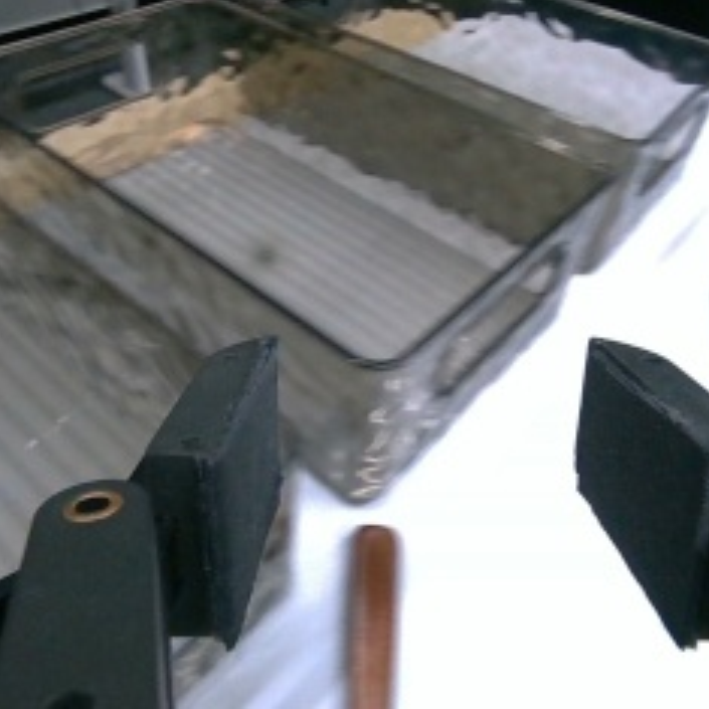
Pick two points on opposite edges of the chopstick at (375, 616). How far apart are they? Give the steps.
Physical span: about 1.5 cm
Endpoints: (348, 616), (396, 616)
Span in pixels = 396 - 348 = 48 px
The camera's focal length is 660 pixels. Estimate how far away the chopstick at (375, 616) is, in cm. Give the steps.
Depth = focal length * physical span / span in pixels = 660 * 1.5 / 48 = 20.6 cm
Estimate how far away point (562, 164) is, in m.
0.28
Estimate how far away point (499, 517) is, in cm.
23.9
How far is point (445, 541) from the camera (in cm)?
23.0
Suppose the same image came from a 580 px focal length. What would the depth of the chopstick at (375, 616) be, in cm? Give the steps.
Depth = focal length * physical span / span in pixels = 580 * 1.5 / 48 = 18.1 cm
